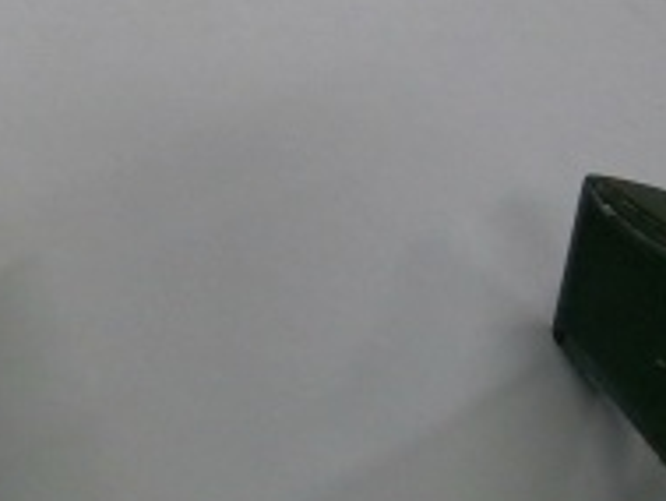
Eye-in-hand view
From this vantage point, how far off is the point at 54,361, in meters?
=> Looks like 0.095 m.
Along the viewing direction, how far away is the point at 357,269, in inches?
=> The depth is 4.3 in.
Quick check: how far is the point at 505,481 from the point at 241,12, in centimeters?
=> They're about 8.9 cm apart.
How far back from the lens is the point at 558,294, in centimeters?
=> Depth: 11.3 cm.
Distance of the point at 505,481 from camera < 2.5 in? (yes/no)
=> no
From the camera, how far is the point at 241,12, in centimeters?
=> I'd estimate 13.6 cm.
